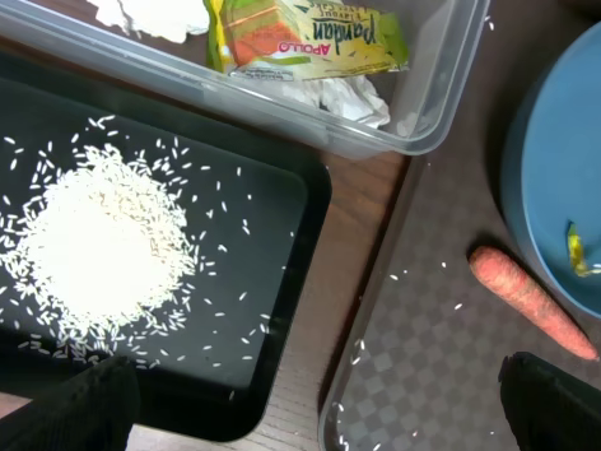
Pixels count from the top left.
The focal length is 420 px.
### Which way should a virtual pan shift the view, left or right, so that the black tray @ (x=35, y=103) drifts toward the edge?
right

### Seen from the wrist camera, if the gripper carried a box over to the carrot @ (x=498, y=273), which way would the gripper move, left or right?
right

